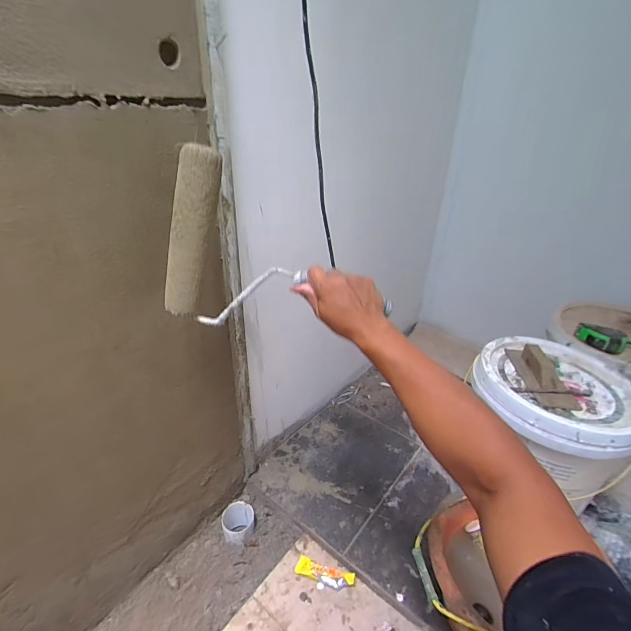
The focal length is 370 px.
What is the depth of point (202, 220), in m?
0.48
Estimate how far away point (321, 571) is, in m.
0.76
